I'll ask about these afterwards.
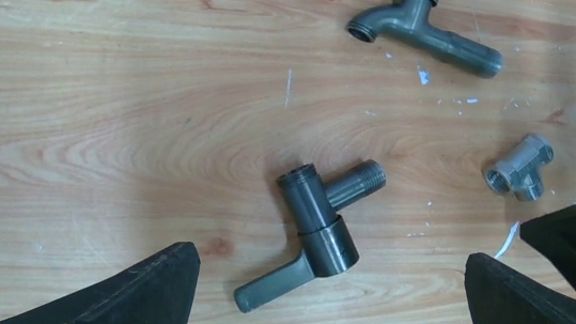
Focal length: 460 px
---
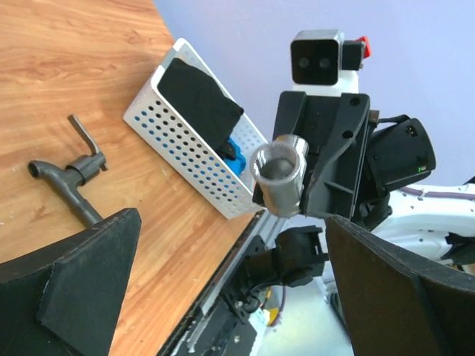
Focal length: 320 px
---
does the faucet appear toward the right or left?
left
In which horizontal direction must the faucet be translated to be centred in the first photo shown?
left
